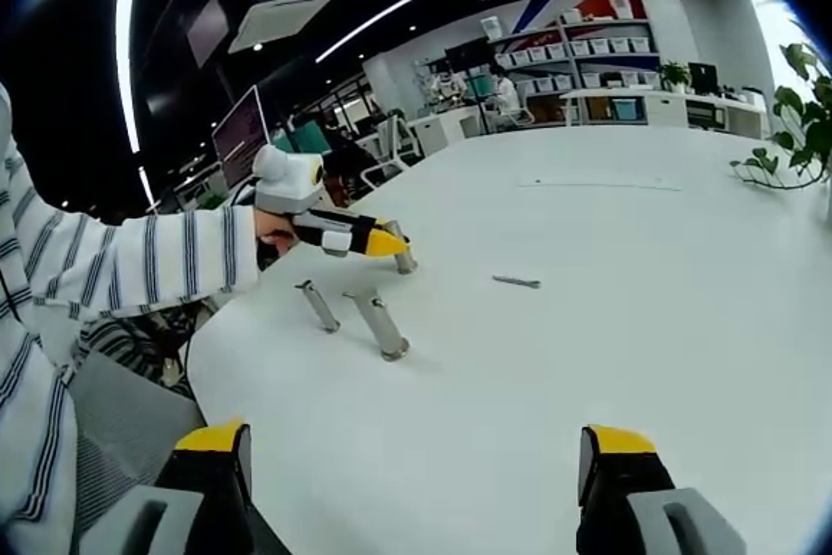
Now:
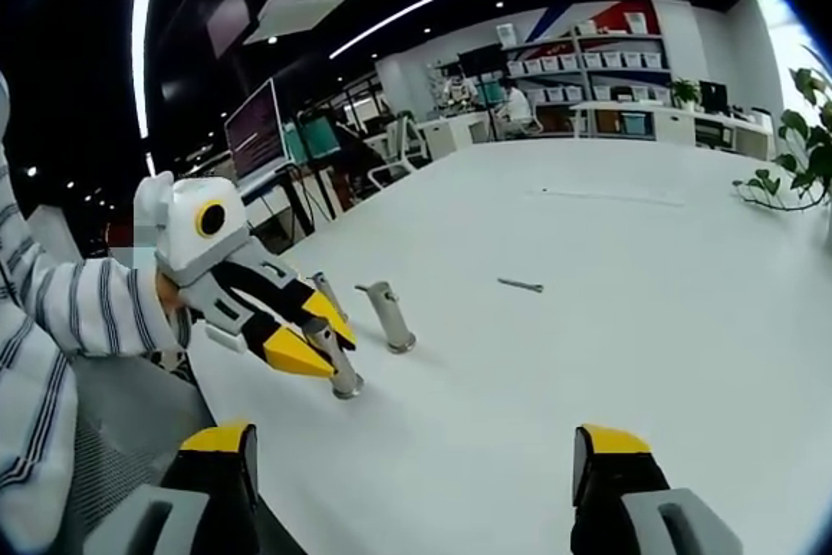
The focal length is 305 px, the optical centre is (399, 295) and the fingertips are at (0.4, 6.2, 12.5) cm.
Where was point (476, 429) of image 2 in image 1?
[475, 436]
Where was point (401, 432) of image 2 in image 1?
[399, 436]
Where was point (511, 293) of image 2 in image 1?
[506, 291]
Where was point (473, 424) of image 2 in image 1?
[472, 431]
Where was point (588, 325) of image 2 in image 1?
[588, 320]
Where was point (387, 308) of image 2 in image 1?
[376, 315]
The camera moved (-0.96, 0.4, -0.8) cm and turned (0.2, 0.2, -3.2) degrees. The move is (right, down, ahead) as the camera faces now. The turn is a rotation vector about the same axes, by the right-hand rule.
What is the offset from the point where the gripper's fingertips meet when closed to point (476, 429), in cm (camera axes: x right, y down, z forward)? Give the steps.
In image 1: (475, 436)
Lens distortion: too large to triangulate
Depth by eye ≈ 18.5 cm
Right of the camera ≈ 5.1 cm
Down from the camera ≈ 8.9 cm
Offset = (right, down, depth) − fingertips = (5.1, 8.9, 18.5) − (0.4, 6.2, 12.5) = (4.7, 2.7, 6.0) cm
If I closed now, would that point be between the fingertips? no
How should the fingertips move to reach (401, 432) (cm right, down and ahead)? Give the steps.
In image 1: (399, 436)
Lens distortion: too large to triangulate
Depth by eye ≈ 20.2 cm
Right of the camera ≈ 0.1 cm
Down from the camera ≈ 9.7 cm
Offset = (right, down, depth) − fingertips = (0.1, 9.7, 20.2) − (0.4, 6.2, 12.5) = (-0.3, 3.5, 7.7) cm
If I closed now, would that point be between the fingertips? no
